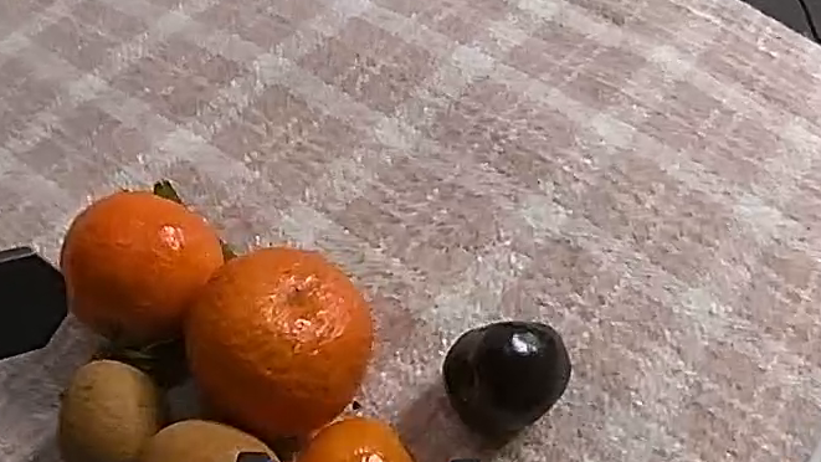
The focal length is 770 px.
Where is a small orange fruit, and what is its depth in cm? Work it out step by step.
Pixel: (140, 256)
Edge pixels: (93, 329), (172, 202)
Size in pixels = sqrt((172 - 93)^2 + (329 - 202)^2) = 150 px
Actual size: about 3.4 cm
Depth = focal length * actual size / size in pixels = 770 * 3.4 / 150 = 17.5 cm
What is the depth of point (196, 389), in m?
0.154
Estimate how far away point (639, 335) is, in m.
0.170
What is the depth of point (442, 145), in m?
0.208
